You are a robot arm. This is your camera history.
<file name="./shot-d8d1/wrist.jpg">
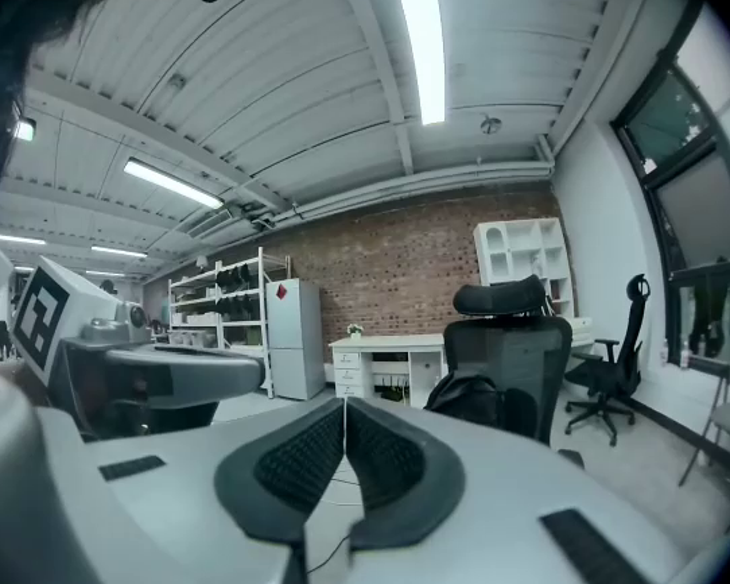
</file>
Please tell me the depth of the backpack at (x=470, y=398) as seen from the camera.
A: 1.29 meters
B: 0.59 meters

B: 0.59 meters

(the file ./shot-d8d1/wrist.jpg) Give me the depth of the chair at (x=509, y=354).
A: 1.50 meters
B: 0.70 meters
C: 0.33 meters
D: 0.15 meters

B: 0.70 meters

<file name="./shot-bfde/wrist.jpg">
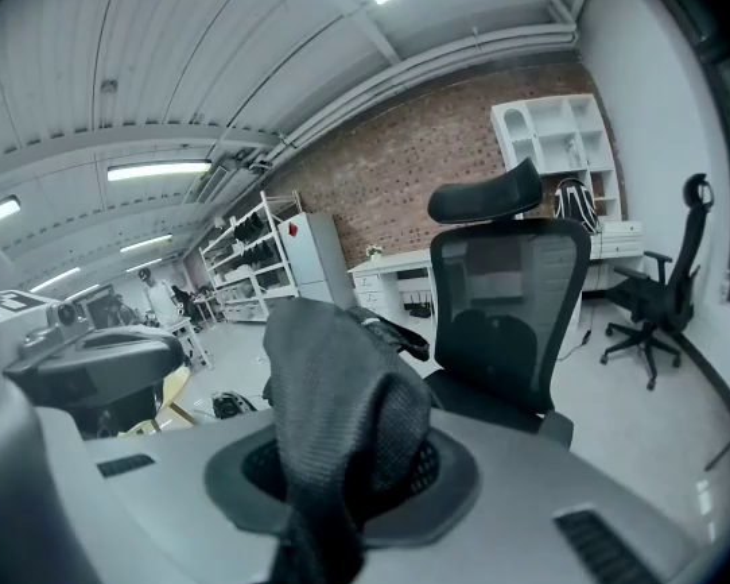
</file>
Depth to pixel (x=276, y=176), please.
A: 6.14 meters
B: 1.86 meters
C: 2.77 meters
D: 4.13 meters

C: 2.77 meters

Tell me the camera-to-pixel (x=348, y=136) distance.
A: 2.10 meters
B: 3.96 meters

A: 2.10 meters

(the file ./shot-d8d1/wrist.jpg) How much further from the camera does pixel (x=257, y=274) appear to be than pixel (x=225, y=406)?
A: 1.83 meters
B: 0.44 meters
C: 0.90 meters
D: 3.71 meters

C: 0.90 meters

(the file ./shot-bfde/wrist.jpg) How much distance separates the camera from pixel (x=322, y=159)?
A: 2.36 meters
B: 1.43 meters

A: 2.36 meters

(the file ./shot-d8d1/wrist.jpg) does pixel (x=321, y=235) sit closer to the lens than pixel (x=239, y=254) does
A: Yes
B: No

A: Yes

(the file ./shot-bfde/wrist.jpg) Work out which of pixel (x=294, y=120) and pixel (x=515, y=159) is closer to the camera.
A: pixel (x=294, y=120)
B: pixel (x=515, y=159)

B: pixel (x=515, y=159)

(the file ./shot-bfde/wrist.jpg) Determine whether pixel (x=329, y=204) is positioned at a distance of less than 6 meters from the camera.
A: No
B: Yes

B: Yes

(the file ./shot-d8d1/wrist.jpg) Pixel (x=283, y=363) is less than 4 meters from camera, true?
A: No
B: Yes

B: Yes

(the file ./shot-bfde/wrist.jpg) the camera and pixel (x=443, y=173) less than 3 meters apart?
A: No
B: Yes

B: Yes

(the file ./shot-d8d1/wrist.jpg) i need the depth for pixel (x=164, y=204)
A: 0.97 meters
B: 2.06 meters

B: 2.06 meters

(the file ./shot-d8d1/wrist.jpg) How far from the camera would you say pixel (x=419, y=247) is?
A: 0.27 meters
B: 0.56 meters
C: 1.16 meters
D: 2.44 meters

D: 2.44 meters

